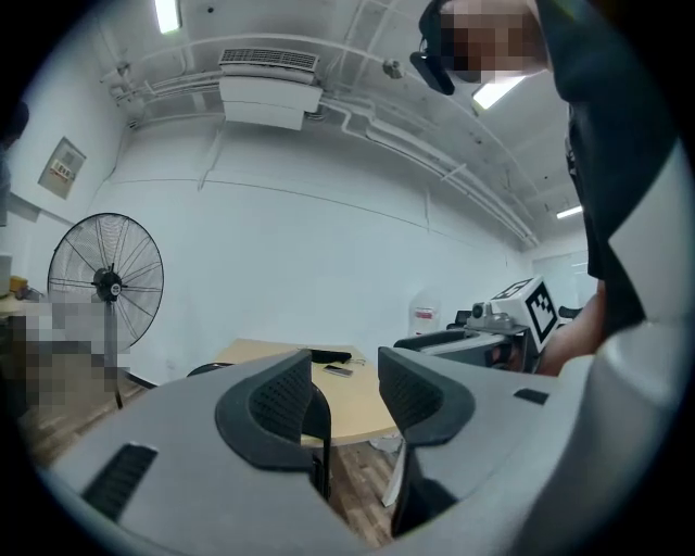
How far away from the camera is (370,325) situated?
160.9 cm

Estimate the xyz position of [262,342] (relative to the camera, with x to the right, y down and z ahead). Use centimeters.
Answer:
(-70.2, 58.5, 123.5)

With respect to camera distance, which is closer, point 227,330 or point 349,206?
point 227,330

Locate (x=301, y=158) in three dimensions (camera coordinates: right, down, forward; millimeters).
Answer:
(-505, -1322, 1614)

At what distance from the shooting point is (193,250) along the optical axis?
1.18 metres

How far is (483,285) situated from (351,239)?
8.034 ft

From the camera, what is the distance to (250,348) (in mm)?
1057

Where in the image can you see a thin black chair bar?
(324, 439)

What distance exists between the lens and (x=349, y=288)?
5.207 ft

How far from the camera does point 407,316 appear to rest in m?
1.75

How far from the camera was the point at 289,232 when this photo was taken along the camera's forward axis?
4.857 feet

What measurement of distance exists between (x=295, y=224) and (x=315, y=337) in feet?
3.56

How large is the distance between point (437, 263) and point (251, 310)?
218.2 centimetres

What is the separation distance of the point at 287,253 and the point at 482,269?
3.04 metres

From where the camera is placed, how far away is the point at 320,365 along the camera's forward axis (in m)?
0.96

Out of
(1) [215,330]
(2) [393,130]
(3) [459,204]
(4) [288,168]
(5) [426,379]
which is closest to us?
(5) [426,379]

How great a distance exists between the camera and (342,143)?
1804mm

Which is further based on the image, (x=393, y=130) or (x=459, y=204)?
(x=459, y=204)
